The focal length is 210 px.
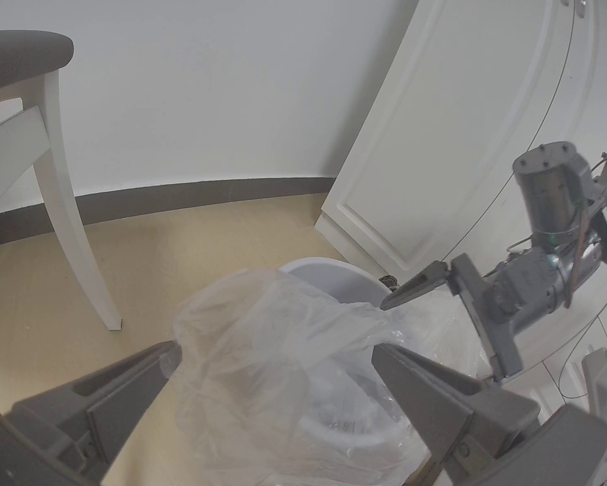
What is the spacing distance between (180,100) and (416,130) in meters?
0.59

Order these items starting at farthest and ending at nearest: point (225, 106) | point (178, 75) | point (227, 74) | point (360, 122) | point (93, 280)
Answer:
point (360, 122) → point (225, 106) → point (227, 74) → point (178, 75) → point (93, 280)

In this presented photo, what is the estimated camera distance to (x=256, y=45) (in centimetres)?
40.0

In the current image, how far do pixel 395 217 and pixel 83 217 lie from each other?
0.86m

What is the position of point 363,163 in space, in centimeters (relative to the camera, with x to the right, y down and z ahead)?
(18.2, -23.2, 60.3)

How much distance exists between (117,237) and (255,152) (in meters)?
0.49

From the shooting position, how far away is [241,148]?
1.981 feet

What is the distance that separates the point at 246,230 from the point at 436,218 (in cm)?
54.1

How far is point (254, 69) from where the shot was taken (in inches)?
17.58

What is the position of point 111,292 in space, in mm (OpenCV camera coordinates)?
(-402, 108, 333)

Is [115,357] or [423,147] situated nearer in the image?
[115,357]

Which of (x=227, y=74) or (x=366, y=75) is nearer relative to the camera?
(x=227, y=74)

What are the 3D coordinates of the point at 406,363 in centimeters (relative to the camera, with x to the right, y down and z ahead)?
(4.1, 4.6, 7.2)

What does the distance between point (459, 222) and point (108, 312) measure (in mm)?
750

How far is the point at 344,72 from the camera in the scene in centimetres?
62.1

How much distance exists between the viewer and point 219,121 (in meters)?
0.49

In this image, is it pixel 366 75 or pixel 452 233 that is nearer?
pixel 452 233

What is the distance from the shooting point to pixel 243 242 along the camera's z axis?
610mm

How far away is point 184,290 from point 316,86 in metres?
0.72

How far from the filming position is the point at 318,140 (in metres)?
0.80

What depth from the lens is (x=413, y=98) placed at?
45.5 centimetres

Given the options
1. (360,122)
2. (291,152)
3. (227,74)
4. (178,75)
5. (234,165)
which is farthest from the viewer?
(360,122)

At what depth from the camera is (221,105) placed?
0.47 meters
